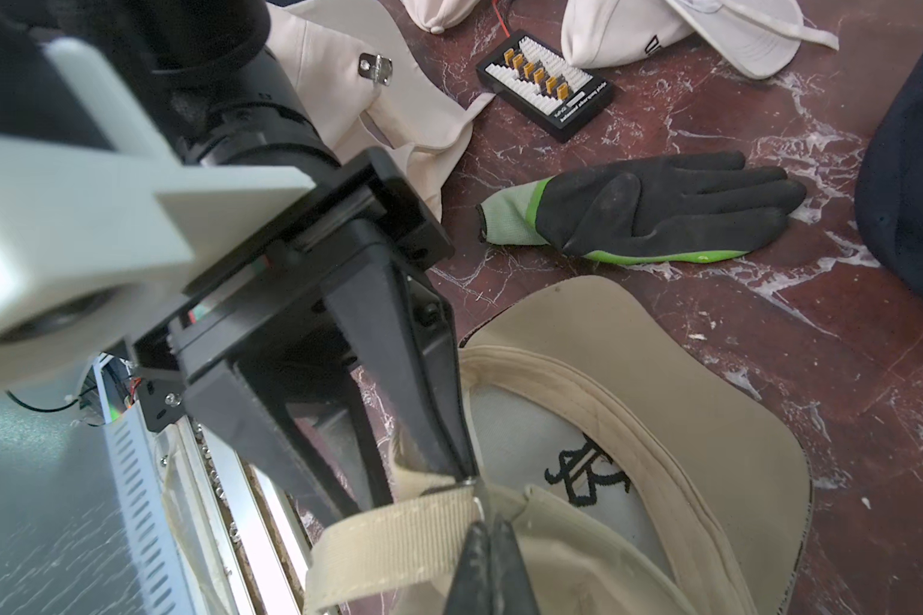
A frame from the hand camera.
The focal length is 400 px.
Input: How far to the side of the end effector does the black glove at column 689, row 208 lie (inches)?
Output: right 6.1in
Input: How much reach is still needed along the approach axis to get level with the black glove (inches)?
Output: 9.9in
Input: Teleop check: in the wrist view, should I jog up or down to line up with the black glove, and how far (inches)?
Output: up 0.6in
